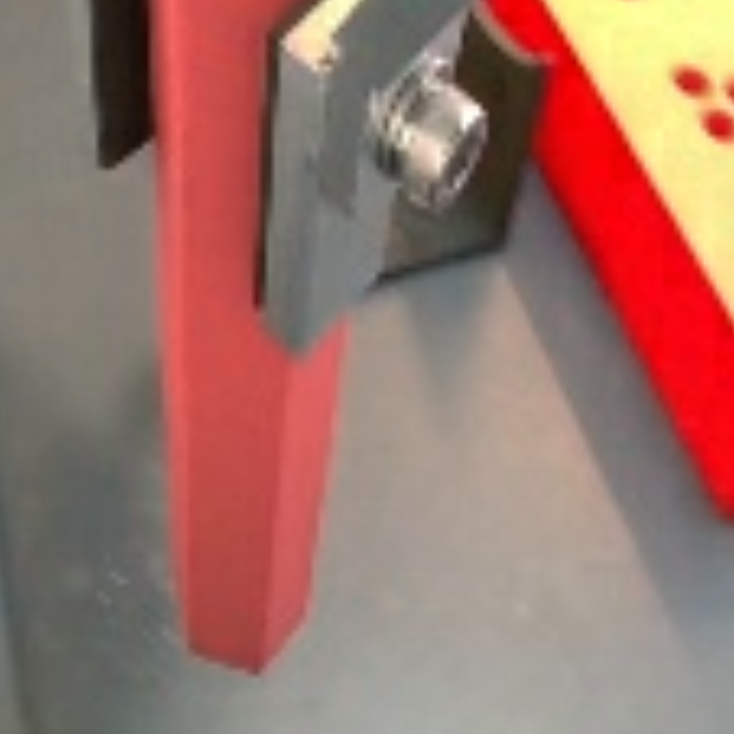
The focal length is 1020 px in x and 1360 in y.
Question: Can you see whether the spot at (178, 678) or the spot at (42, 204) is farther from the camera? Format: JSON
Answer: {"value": "spot at (42, 204)"}

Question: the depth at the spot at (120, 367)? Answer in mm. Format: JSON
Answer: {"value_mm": 385}

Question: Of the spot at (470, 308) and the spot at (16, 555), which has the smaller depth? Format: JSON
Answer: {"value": "spot at (16, 555)"}

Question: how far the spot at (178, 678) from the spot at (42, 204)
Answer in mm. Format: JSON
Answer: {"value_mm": 176}

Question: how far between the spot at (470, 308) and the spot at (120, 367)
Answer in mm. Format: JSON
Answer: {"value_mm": 143}

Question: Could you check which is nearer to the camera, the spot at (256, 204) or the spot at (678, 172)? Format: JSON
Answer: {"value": "spot at (256, 204)"}

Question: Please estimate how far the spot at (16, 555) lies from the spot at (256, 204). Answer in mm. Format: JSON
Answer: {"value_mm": 238}

